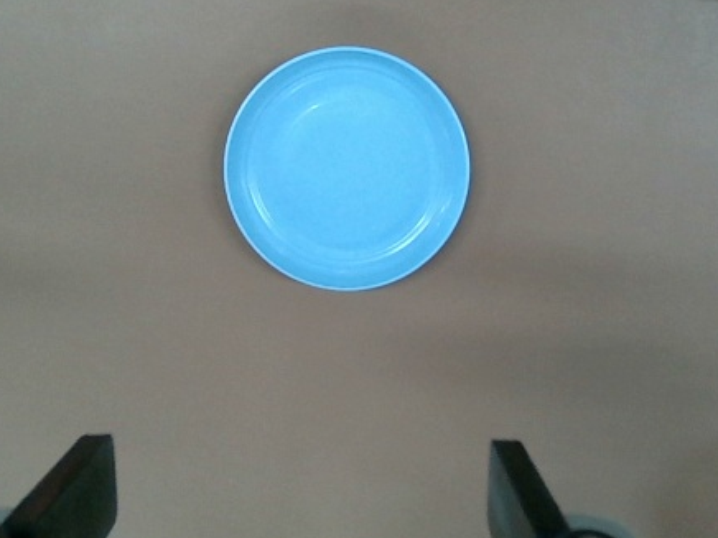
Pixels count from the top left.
<question>The gripper tips — how far from the blue plate at (348, 158)? Tell me briefly.</question>
<answer>The gap is 384 millimeters.</answer>
